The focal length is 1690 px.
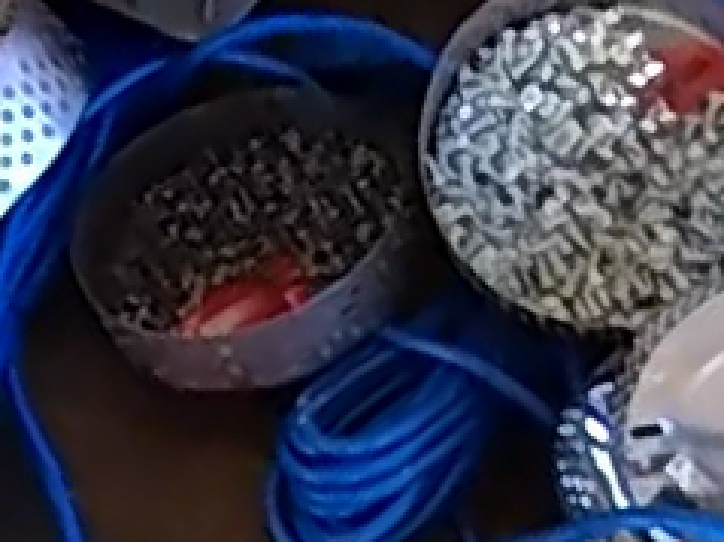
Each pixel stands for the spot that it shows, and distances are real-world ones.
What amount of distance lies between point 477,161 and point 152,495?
18.2 cm

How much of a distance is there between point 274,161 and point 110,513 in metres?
0.16

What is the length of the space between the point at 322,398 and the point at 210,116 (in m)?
0.14

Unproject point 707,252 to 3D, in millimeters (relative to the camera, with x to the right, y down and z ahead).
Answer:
(126, -7, 626)

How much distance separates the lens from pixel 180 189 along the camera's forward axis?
71.4cm

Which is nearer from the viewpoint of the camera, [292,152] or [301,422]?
[301,422]

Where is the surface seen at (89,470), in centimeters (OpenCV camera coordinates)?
(-10.8, 7.9, 66.7)

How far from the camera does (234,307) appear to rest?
668 mm

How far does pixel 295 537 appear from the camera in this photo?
0.65 meters

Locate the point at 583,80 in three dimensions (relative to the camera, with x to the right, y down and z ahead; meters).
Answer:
(0.085, -0.073, 0.656)

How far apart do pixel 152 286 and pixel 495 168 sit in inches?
5.81

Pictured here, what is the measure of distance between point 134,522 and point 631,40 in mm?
269

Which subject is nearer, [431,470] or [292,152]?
[431,470]

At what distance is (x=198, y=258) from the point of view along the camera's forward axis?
27.19 inches

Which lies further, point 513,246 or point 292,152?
point 292,152

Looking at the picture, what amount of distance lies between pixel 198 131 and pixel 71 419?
0.445ft

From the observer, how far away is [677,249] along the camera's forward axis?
62.9 centimetres

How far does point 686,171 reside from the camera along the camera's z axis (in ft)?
2.10

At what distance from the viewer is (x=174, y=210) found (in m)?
0.71

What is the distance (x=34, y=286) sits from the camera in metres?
0.68

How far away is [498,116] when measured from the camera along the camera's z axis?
2.138 ft
